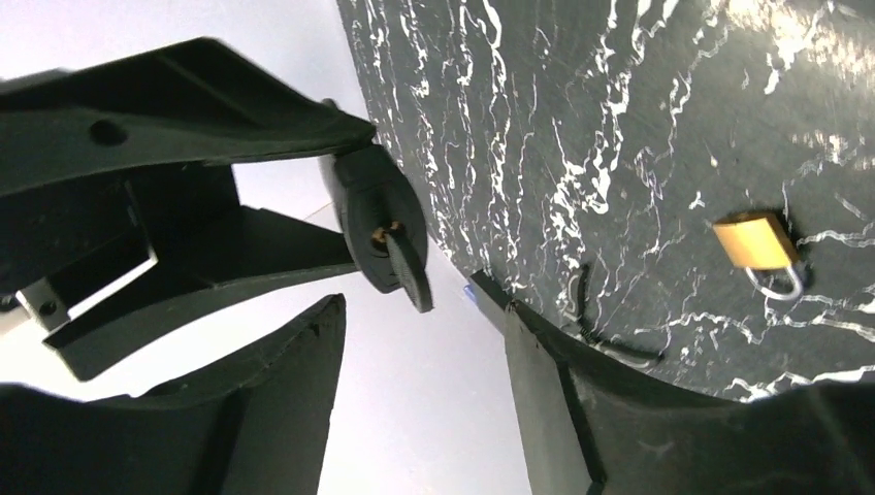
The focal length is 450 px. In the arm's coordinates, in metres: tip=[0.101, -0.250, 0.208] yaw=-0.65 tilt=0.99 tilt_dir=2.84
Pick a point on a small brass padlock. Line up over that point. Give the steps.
Small brass padlock: pixel (757, 244)
Spot straight below the gripper: (795, 51)
Gap right in the picture ~ 0.060 m, after correcting for the viewing angle (in raw pixels, the point is left of the landing spot)
Gap up in the picture ~ -0.084 m
Picture right, in the arm's axes = (cos(yaw), sin(yaw)) = (cos(-0.65), sin(-0.65)) = (0.796, -0.605)
Picture up, in the arm's axes = (-sin(yaw), cos(yaw)) = (0.605, 0.796)
Move = gap right * picture right + gap up * picture up = 0.060 * (0.796, -0.605) + (-0.084) * (0.605, 0.796) = (-0.003, -0.103) m
Goal = tip + move = (0.101, -0.250) + (-0.003, -0.103) = (0.098, -0.353) m
Length of the move = sqrt((-0.003)**2 + (-0.103)**2) = 0.103 m
Already lined up (within 0.02 m)? 0.103 >= 0.02, so no
